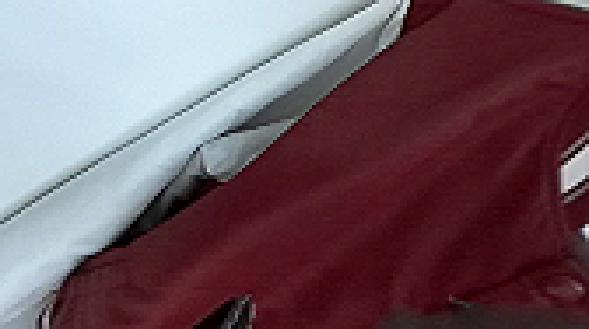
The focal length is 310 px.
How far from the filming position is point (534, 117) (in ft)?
0.61

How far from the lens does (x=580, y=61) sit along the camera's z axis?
17.4 centimetres

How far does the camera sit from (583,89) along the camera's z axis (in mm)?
176

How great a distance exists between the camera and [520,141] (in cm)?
18.9
